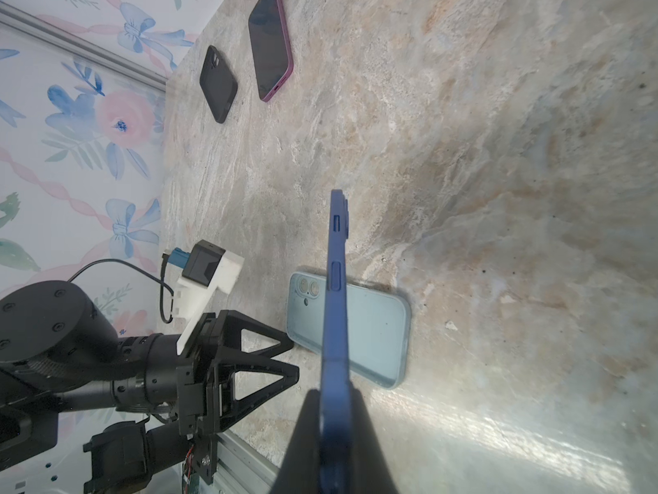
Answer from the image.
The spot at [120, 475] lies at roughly 39.9 centimeters from the camera.
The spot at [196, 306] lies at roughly 25.1 centimeters from the camera.
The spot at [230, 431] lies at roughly 41.2 centimeters from the camera.
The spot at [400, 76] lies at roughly 25.0 centimeters from the camera.
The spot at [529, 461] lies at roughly 16.9 centimeters from the camera.
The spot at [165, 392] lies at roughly 24.3 centimeters from the camera.
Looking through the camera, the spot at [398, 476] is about 22.8 centimeters away.
